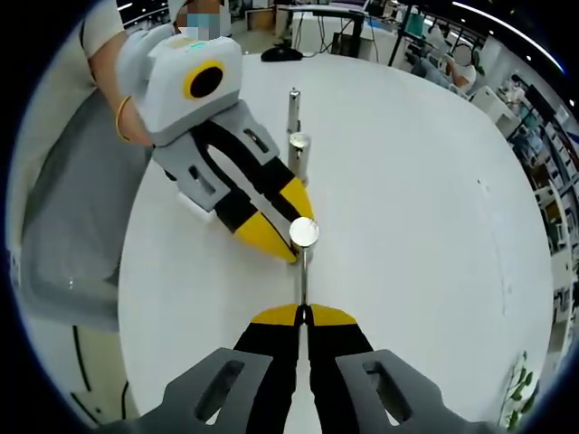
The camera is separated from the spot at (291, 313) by 0.09 m.
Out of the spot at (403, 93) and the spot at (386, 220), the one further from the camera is the spot at (403, 93).
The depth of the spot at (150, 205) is 0.19 m.
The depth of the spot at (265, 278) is 0.17 m.
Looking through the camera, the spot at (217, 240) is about 0.18 m away.
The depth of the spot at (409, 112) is 0.30 m.
